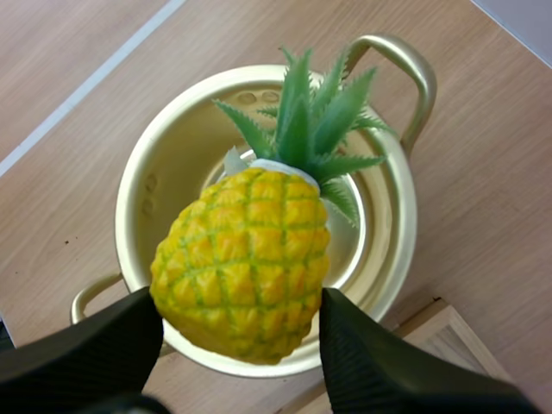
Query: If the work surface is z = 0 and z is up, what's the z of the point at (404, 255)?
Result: 0.074 m
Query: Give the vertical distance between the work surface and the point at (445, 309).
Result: 0.024 m
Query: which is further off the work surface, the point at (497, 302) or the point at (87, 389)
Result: the point at (87, 389)
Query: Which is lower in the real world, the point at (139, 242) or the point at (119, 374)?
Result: the point at (139, 242)
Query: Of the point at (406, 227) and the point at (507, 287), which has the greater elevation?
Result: the point at (406, 227)
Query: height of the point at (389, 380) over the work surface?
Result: 0.167 m
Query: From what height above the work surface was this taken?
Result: 0.236 m
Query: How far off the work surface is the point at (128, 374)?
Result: 0.145 m
